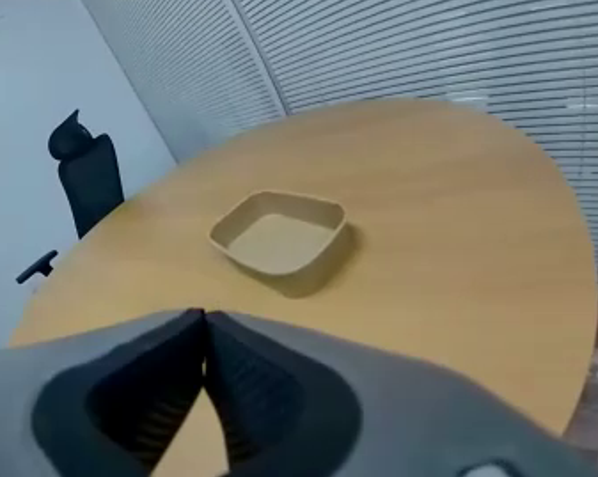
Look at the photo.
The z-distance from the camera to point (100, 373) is 56 millimetres.
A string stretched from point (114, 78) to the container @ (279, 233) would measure 1912 millimetres.
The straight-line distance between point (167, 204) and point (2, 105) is 1678 millimetres.
